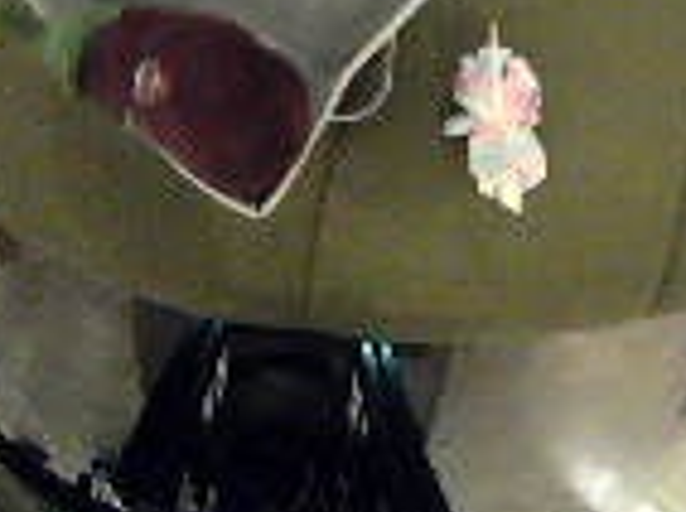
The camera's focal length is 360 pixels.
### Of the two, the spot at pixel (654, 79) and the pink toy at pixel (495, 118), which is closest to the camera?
That's the pink toy at pixel (495, 118).

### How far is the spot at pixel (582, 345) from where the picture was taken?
1150 mm or so.

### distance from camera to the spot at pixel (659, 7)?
About 300 mm from the camera.

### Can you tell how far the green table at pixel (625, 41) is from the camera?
Around 325 mm.

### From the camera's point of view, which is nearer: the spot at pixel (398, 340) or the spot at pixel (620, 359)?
That would be the spot at pixel (398, 340).

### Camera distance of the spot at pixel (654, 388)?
That's 1316 mm.

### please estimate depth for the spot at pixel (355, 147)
About 384 mm from the camera.

